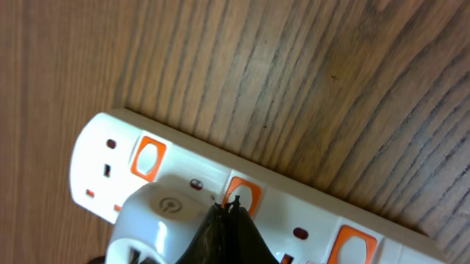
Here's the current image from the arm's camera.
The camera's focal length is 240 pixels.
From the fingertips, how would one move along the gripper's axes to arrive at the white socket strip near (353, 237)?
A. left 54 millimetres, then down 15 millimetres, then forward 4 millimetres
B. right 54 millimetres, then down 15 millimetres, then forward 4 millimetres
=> B
